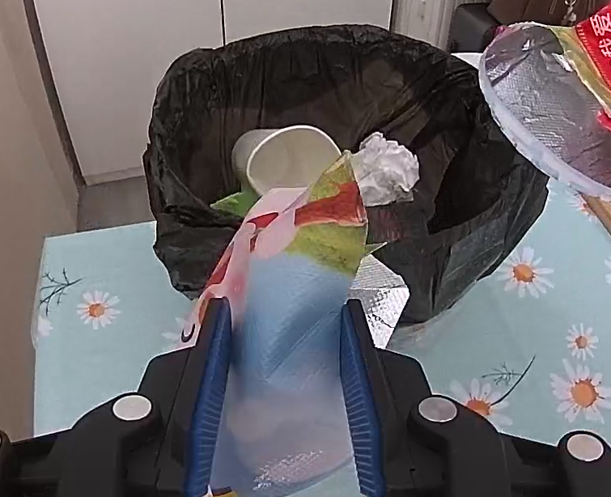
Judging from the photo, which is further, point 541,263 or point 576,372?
point 541,263

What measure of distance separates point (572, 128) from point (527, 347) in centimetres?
29.8

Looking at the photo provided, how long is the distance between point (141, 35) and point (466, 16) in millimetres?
857

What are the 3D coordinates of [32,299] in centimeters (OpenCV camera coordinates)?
(-52.4, 11.0, 86.2)

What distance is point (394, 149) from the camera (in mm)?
365

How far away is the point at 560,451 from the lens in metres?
0.070

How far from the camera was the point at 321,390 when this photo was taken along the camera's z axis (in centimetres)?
11.5

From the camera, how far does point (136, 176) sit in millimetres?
1570

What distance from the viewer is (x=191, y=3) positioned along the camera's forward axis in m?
1.171

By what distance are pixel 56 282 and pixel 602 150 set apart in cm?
44.0

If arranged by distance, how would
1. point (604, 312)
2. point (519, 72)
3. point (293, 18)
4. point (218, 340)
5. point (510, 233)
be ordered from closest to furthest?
point (218, 340) → point (519, 72) → point (510, 233) → point (604, 312) → point (293, 18)

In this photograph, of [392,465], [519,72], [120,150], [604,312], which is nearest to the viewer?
[392,465]

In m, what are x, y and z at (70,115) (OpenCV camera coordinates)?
(-0.696, -0.382, 1.325)

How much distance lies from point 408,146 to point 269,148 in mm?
140

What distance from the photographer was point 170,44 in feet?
4.079

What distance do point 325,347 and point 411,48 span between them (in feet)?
1.071

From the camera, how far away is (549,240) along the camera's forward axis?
483 millimetres

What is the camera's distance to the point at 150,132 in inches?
10.93

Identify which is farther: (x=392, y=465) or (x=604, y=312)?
(x=604, y=312)

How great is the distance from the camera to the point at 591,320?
1.378ft

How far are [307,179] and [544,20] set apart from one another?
92.8 centimetres

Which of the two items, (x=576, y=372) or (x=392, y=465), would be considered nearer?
(x=392, y=465)

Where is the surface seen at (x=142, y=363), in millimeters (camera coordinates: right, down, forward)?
(-131, 96, 383)
